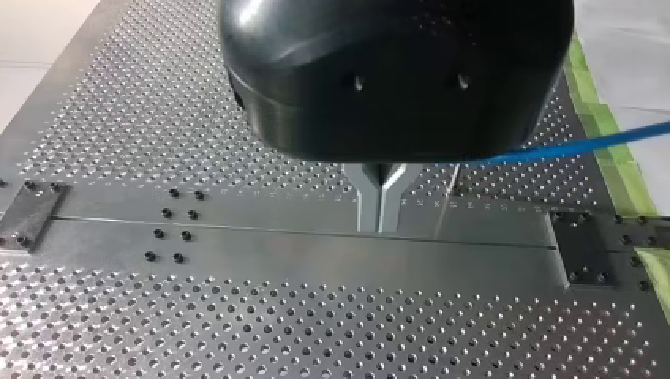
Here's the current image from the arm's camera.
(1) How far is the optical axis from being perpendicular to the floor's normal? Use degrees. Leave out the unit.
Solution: 49
